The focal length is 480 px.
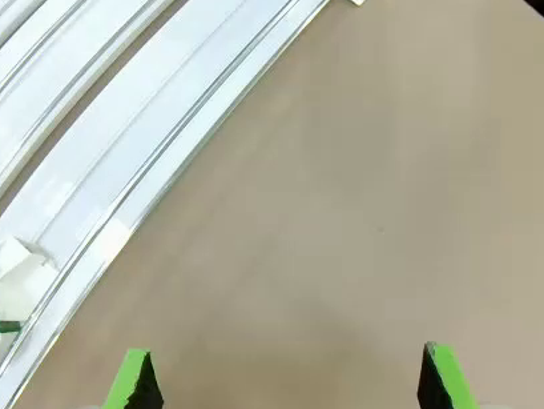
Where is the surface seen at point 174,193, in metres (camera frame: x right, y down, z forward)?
(-0.052, -0.006, 0.258)

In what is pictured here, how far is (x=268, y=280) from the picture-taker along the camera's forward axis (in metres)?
0.255

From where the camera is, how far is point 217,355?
0.800ft

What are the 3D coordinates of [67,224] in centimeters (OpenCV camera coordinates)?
(-10.9, 1.1, 24.3)

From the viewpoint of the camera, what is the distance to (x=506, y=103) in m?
0.293

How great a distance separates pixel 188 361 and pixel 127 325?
1.46 inches

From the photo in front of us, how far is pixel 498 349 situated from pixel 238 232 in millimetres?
170

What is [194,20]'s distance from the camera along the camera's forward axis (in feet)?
0.898

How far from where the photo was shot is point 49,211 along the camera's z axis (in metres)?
0.243

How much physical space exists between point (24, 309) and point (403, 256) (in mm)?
207

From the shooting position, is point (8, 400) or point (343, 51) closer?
point (8, 400)

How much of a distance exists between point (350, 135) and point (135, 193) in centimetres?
12.5

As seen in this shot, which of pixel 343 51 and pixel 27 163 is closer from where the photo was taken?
pixel 27 163

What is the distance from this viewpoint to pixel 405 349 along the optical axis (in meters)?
0.255

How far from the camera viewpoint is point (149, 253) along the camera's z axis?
25.0cm

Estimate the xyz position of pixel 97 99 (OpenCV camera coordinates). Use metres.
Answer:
(-0.099, -0.059, 0.258)

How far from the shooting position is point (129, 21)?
27.0cm

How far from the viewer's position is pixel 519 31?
1.007 ft

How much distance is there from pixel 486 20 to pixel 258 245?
0.739 ft

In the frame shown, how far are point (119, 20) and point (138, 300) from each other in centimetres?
16.4

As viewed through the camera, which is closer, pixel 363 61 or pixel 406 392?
pixel 406 392
